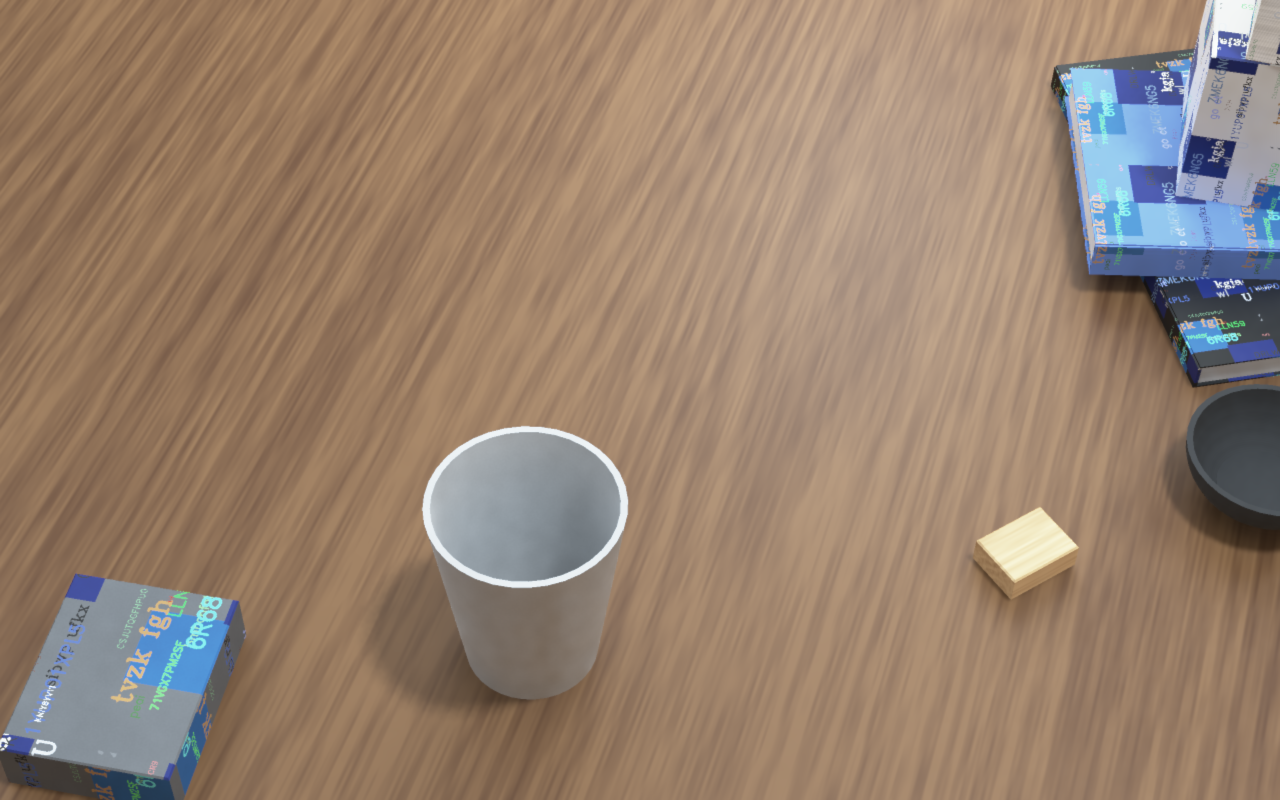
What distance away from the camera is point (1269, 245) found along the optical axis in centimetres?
114.1

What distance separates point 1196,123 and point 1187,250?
0.065 metres

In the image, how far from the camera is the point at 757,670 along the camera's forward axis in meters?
1.011

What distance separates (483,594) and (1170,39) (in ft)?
1.990

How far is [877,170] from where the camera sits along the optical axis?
4.031 ft

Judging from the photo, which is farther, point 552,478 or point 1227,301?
point 1227,301

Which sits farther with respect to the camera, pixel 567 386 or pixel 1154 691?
pixel 567 386

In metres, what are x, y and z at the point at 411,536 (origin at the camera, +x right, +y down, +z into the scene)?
(-0.108, 0.065, 1.060)

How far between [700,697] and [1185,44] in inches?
21.22

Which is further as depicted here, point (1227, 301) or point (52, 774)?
point (1227, 301)

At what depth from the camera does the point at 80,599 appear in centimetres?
100.0

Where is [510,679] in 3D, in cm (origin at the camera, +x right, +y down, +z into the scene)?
(-5.7, 12.3, 98.6)

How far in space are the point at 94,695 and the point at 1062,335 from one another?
20.26 inches

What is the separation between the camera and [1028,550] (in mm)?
1039

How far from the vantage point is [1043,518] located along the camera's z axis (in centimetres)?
105.1

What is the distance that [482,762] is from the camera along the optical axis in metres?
0.978

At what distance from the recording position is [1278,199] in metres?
1.150
